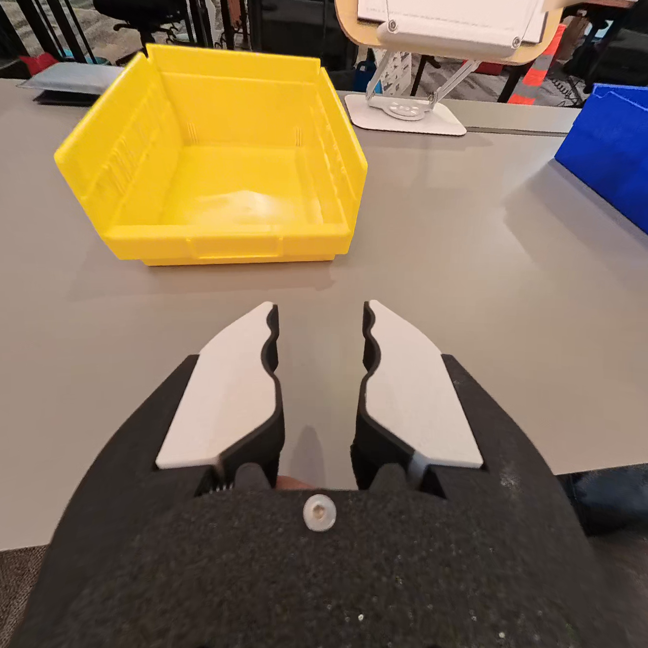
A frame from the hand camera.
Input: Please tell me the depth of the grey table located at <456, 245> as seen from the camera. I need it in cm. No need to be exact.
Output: 33 cm
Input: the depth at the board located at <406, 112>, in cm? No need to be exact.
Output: 54 cm
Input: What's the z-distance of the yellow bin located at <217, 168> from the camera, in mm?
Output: 373 mm
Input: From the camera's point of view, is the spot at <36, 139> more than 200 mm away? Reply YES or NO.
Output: YES
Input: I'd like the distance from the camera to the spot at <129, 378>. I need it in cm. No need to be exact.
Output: 20 cm
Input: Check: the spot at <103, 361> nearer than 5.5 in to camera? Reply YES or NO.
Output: NO
